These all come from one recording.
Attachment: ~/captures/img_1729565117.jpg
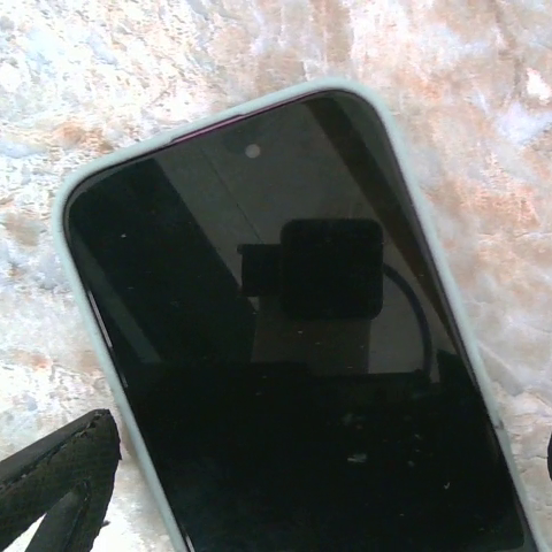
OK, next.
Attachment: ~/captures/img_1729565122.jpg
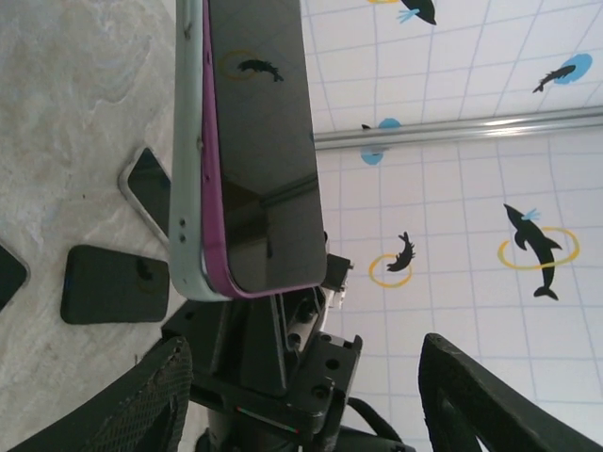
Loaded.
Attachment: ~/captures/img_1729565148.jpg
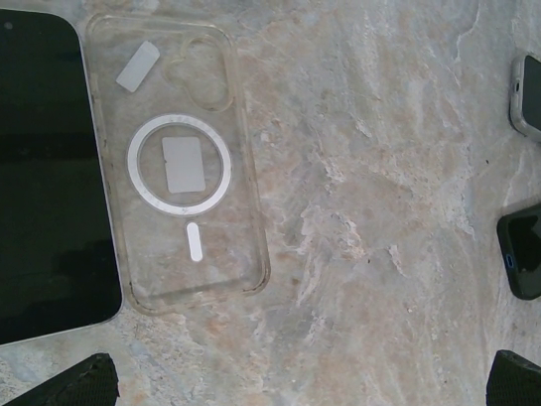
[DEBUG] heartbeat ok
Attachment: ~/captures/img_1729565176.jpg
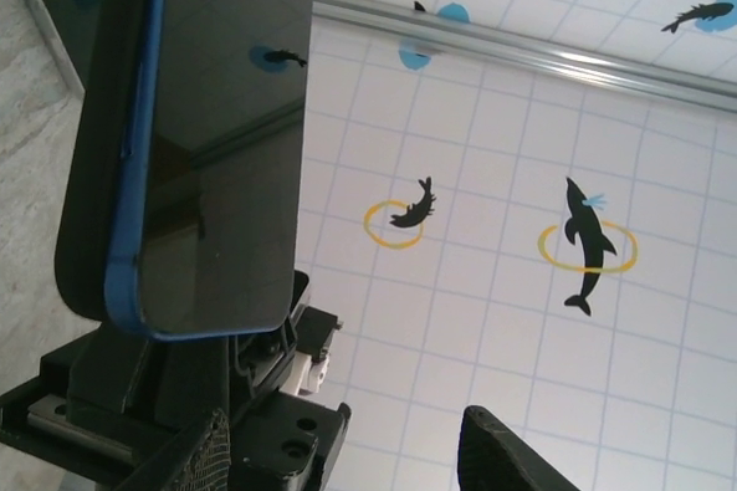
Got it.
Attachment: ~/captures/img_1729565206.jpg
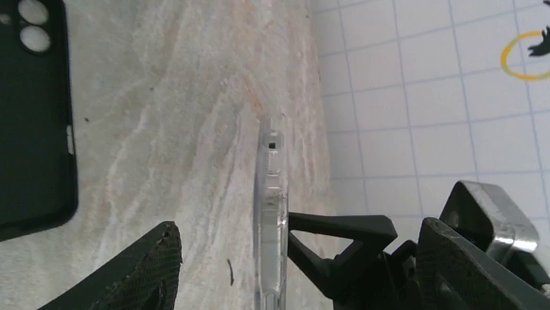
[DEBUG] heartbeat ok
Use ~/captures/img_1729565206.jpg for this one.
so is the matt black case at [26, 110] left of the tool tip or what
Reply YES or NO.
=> YES.
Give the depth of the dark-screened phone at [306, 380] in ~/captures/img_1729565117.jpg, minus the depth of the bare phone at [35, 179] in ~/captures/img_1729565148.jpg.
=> -7.3 cm.
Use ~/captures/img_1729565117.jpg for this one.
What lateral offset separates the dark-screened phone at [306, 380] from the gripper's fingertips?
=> Left by 0.6 cm.
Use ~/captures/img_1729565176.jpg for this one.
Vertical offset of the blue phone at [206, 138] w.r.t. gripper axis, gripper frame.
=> Up by 4.9 cm.
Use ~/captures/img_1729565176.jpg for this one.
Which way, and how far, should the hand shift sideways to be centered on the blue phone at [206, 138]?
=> Left by 3.0 cm.
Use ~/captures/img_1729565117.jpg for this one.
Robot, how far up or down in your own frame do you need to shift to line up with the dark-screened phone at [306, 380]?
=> Up by 0.7 cm.
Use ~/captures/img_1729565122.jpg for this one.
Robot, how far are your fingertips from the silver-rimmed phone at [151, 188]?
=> 39.7 cm.
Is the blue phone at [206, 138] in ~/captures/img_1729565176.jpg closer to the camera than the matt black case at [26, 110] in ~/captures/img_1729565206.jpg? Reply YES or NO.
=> YES.
